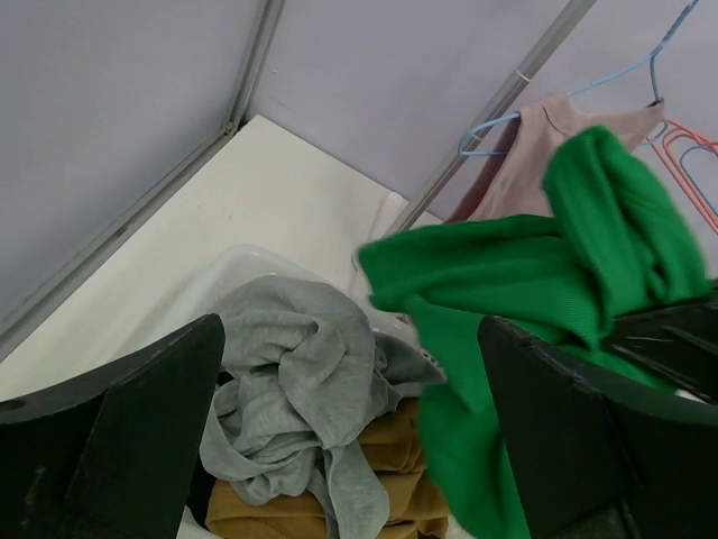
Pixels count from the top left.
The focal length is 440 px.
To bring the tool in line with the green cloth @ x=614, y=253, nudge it right.
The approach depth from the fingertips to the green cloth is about 6.6 cm.
